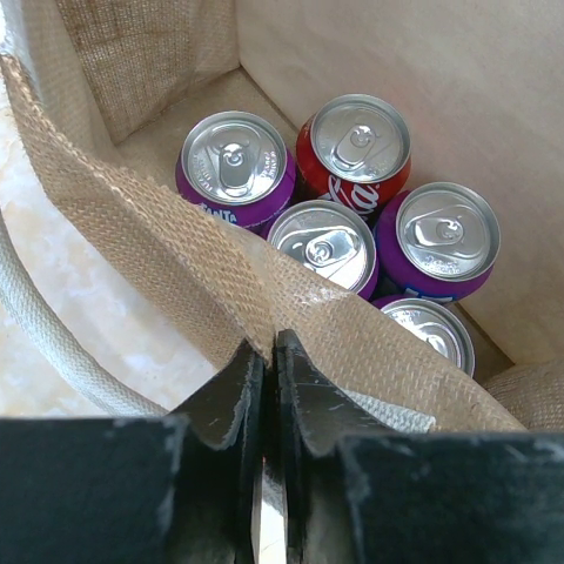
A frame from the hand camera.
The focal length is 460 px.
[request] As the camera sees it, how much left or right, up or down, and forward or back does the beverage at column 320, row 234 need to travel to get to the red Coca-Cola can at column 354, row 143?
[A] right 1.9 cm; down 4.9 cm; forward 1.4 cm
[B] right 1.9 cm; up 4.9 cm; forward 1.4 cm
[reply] [B]
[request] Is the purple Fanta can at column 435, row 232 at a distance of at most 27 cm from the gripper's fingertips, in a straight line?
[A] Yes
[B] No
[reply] [A]
